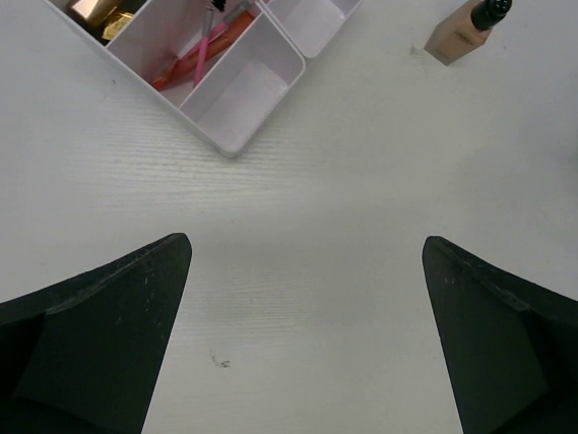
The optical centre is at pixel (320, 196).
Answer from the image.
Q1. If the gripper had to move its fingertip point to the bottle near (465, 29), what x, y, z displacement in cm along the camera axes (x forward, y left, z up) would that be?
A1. (20.0, -13.4, 16.4)

